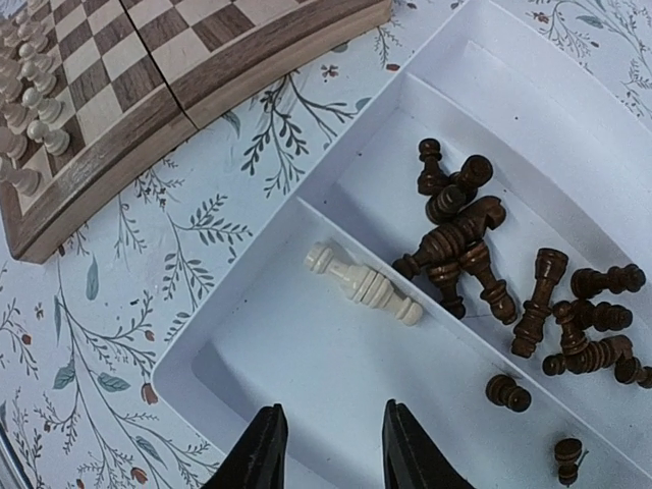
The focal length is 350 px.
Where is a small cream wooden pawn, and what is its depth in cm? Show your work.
Location: (365, 285)
Edges: (308, 255), (420, 316)
Size in the image = √((420 − 308)² + (316 − 255)²) = 128 px
Actual size ≈ 5.8 cm
Depth = focal length × actual size ÷ size in the image = 350 × 5.8 ÷ 128 = 15.9 cm
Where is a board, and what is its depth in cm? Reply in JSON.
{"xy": [148, 70], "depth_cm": 16.5}
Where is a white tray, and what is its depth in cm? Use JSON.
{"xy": [277, 335], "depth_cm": 16.1}
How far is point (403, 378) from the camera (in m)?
0.15
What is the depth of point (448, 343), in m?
0.16
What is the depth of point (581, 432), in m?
0.13
